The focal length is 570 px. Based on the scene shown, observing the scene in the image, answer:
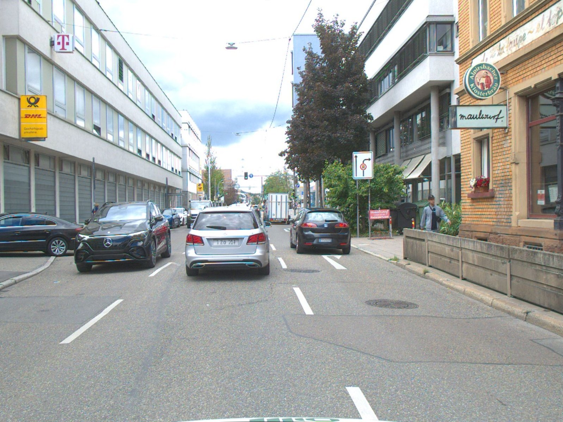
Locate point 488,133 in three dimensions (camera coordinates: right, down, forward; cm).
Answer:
(512, -183, 1423)

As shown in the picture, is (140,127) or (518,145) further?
(140,127)

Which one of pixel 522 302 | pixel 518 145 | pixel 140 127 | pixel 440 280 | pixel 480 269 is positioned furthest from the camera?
pixel 140 127

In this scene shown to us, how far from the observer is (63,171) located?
30.5 metres

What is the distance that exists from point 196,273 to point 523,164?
7.51 metres

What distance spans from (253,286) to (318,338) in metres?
4.19

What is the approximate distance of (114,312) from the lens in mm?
8443

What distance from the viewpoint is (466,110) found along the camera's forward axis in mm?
12998

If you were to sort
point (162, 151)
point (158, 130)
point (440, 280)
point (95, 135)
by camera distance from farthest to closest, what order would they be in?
point (162, 151) > point (158, 130) > point (95, 135) > point (440, 280)

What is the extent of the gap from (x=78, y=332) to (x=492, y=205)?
1050 centimetres

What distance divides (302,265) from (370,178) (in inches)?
483

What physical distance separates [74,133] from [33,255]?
36.9 ft

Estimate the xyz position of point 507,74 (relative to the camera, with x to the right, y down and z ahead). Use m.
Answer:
(5.17, -2.97, 13.13)

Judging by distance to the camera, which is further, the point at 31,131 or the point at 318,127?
the point at 318,127

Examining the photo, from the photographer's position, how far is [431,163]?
29471mm

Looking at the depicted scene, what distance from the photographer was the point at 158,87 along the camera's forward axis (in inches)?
2240

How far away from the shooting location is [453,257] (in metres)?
12.0

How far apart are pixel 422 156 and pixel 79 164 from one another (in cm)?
2003

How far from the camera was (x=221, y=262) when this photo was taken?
11.4m

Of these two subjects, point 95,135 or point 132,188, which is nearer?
point 95,135

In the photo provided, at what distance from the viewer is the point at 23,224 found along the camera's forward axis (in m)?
18.5

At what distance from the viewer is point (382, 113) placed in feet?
126

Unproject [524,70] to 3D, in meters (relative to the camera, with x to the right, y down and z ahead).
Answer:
(5.19, -2.86, 12.29)
